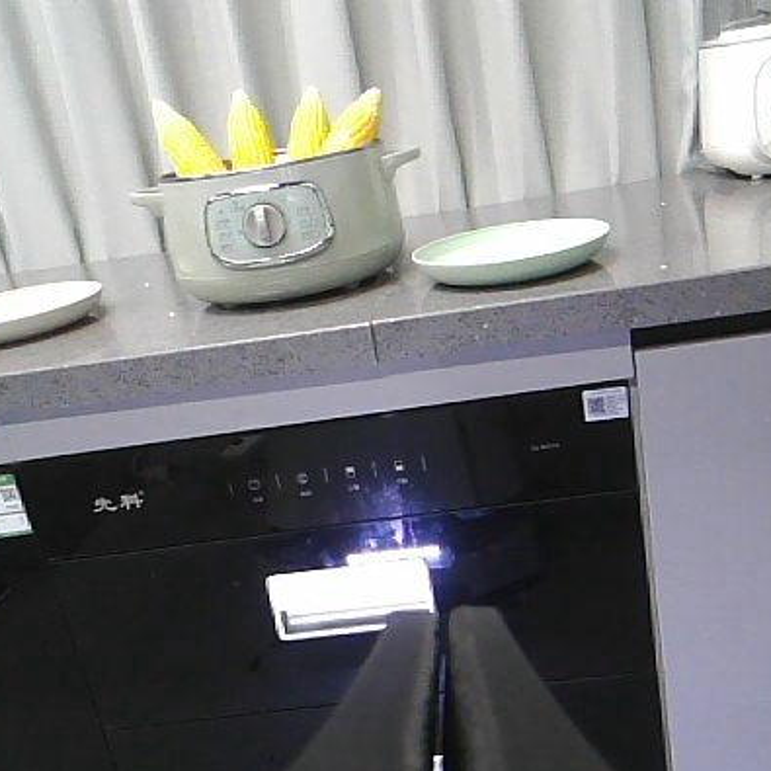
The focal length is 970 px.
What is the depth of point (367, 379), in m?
0.89
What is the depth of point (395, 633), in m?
0.11
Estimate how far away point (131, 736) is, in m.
1.05
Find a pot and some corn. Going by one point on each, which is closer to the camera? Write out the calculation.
Pot: pixel (303, 225), depth ≈ 92.3 cm
Corn: pixel (192, 151), depth ≈ 102.1 cm
Depths: 92.3 < 102.1
Closer: pot
